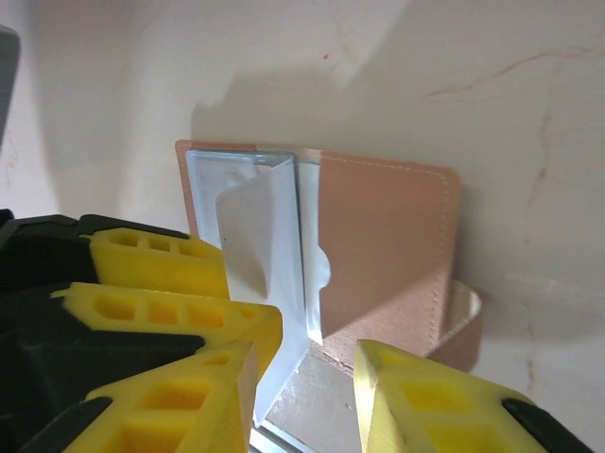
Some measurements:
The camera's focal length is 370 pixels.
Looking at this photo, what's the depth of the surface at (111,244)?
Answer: Somewhere near 12.6 cm.
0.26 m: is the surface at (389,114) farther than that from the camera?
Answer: no
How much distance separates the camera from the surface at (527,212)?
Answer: It's about 12.1 cm away.
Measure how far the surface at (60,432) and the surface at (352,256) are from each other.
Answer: Just about 11.9 cm.
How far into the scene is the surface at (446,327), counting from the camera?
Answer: Maybe 14.2 cm.
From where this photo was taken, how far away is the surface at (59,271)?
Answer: The depth is 12.2 cm.
